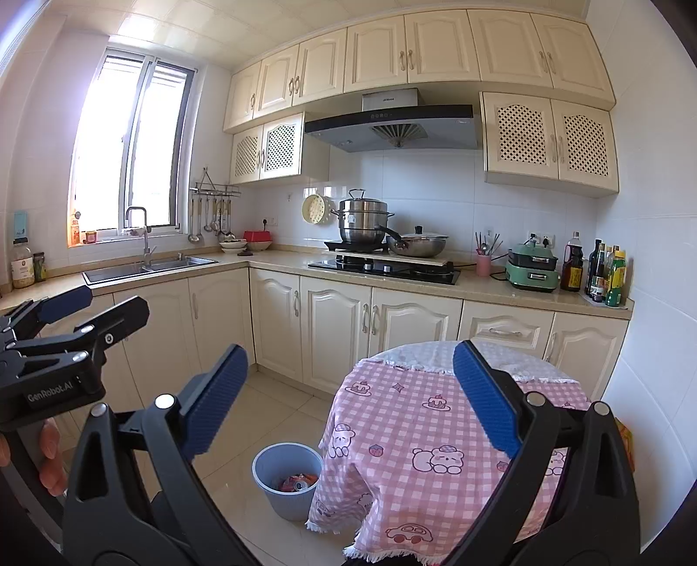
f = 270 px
How far does the camera sit from the light blue bin at 289,479 in cm? Reply in plain English.
Maybe 74 cm.
For this image, is the round table at 436,418 less than 80 cm away from the camera?
Yes.
Given the spot at pixel 437,86 and the spot at pixel 466,459, return the one closer to the camera. Reply in plain English.
I'd say the spot at pixel 466,459.
